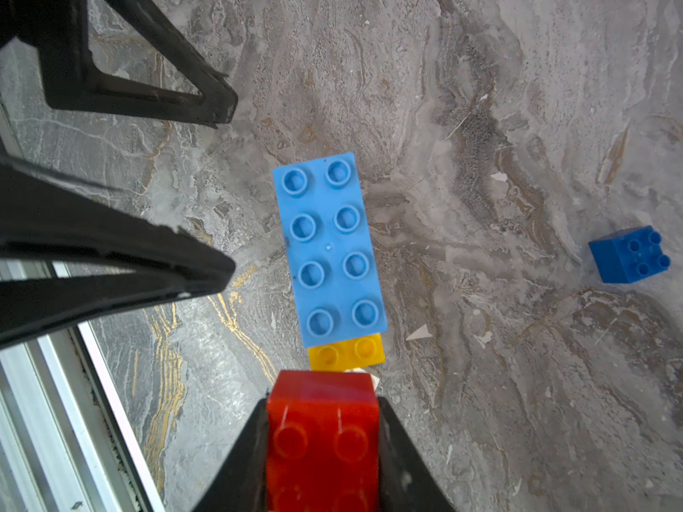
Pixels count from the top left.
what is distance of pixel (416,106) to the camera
Roughly 0.236 meters.

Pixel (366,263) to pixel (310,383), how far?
0.043 meters or so.

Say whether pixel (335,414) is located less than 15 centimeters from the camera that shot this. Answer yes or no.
yes

